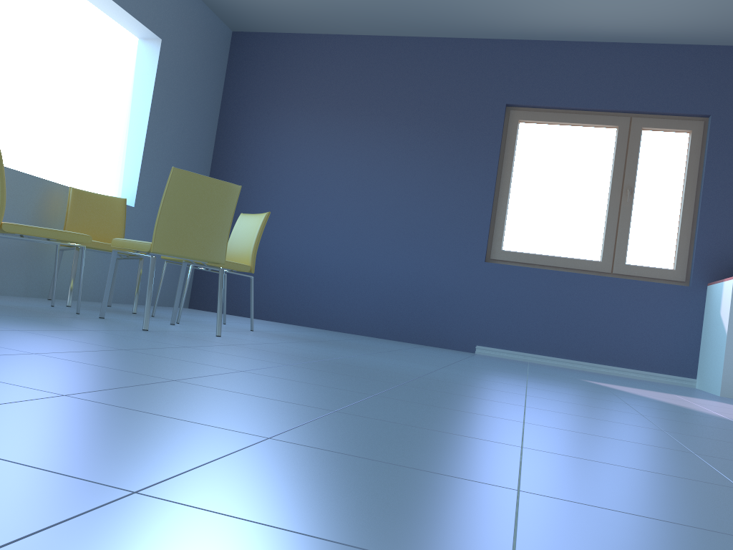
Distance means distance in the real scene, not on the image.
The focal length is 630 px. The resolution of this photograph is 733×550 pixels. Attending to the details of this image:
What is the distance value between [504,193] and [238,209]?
88.7 inches

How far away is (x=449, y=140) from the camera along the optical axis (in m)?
5.10

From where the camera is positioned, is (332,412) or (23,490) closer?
(23,490)

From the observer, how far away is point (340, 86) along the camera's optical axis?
17.6ft

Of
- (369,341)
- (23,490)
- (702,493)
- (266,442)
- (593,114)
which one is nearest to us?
(23,490)

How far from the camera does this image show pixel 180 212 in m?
2.74

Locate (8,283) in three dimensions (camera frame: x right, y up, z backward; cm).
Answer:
(-205, -5, -363)

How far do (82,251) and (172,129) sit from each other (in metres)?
2.22

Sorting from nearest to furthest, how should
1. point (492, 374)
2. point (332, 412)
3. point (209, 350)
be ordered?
point (332, 412), point (209, 350), point (492, 374)

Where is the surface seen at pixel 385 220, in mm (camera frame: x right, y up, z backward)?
(154, 446, -5170)

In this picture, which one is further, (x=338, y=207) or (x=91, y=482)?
(x=338, y=207)

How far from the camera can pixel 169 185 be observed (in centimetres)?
269

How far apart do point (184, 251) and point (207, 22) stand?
323 cm

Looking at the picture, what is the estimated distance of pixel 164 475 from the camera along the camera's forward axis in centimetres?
74

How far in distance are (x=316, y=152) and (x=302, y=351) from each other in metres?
2.94

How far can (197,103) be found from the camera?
5.28m

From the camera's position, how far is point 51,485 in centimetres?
65

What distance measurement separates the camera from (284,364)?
2.14 m

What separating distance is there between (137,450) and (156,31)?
4478mm

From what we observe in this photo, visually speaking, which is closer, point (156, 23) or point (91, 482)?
point (91, 482)

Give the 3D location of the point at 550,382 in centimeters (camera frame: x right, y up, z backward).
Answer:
(89, -52, -307)

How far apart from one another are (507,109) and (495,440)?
4.22 metres

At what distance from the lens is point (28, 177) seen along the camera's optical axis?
3669 millimetres
